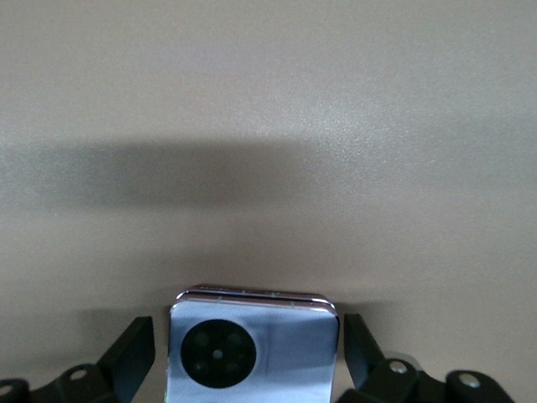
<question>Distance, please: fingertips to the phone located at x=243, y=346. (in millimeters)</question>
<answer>23 mm</answer>
